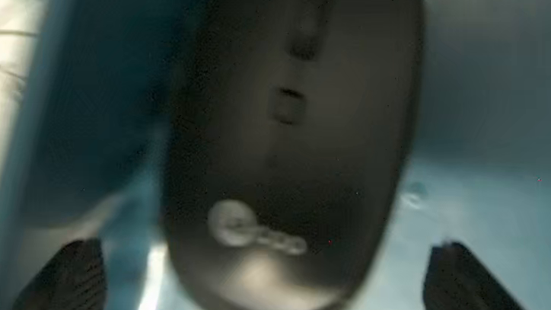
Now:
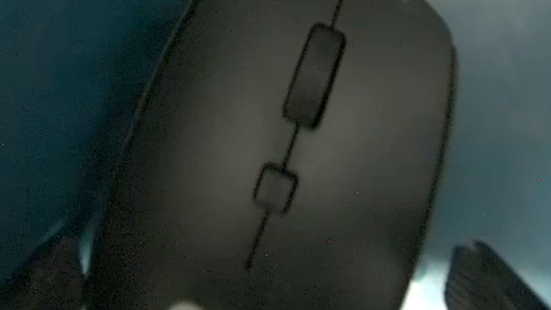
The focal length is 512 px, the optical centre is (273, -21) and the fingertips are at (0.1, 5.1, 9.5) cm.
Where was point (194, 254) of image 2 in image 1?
[231, 162]
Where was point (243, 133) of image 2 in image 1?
[262, 68]
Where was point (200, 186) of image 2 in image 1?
[233, 110]
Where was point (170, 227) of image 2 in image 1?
[213, 143]
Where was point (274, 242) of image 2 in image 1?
[290, 146]
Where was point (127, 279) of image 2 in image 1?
[184, 186]
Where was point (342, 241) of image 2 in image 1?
[344, 144]
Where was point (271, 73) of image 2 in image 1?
[280, 23]
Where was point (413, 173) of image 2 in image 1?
[395, 91]
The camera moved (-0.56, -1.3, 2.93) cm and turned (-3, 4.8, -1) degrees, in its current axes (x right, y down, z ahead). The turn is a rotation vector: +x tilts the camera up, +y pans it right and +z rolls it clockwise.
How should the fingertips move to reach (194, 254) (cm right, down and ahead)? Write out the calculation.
In image 1: (231, 162)
Lens distortion: small
Without the rotation = (231, 162) rotated by (3, -4.8, 1) degrees = (186, 133)
Shift in y = 133 - 254 = -121 px
Pixels from centre = 133 - (-21) = 154 px
Depth = (focal length * move down - pixels from centre * move ahead) / shift = (512 * (-1.3) - 154 * 2.93) / (-121) = (-665.6 - 451.22) / (-121) = -1116.82 / (-121) = 9.2 cm
Right of the camera: about -1.4 cm
Down from the camera: about 4.6 cm
Offset = (right, down, depth) - fingertips = (-1.4, 4.6, 9.2) - (0.1, 5.1, 9.5) = (-1.5, -0.5, -0.3) cm
Between the fingers? yes
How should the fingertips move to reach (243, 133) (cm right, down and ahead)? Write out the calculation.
In image 1: (262, 68)
Lens distortion: small
Without the rotation = (262, 68) rotated by (3, -4.8, 1) degrees = (218, 40)
Shift in y = 40 - 133 = -93 px
Pixels from centre = 40 - (-21) = 61 px
Depth = (focal length * move down - pixels from centre * move ahead) / shift = (512 * (-1.3) - 61 * 2.93) / (-93) = (-665.6 - 178.73) / (-93) = -844.33 / (-93) = 9.1 cm
Right of the camera: about -0.5 cm
Down from the camera: about 2.5 cm
Offset = (right, down, depth) - fingertips = (-0.5, 2.5, 9.1) - (0.1, 5.1, 9.5) = (-0.6, -2.6, -0.4) cm
Between the fingers? no
